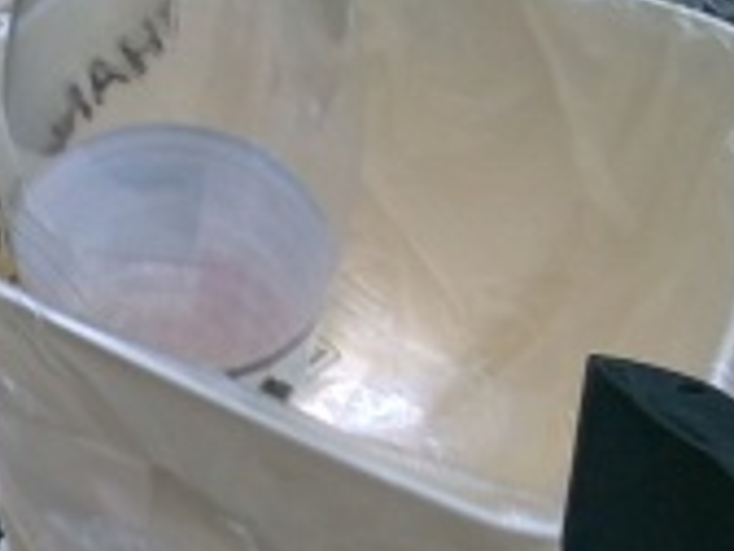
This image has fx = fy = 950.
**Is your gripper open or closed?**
I can't tell, because not enough of the gripper is in view.

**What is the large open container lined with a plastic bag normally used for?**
Holding rubbish

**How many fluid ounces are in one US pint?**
16 fluid ounces

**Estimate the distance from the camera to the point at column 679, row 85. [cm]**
24.8 cm

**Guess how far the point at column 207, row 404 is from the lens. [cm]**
14.6 cm

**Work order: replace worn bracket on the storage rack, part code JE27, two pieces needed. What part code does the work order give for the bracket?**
The part code is JE27.

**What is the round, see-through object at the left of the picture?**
A clear plastic cup or tub

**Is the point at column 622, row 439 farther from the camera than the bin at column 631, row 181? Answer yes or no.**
No

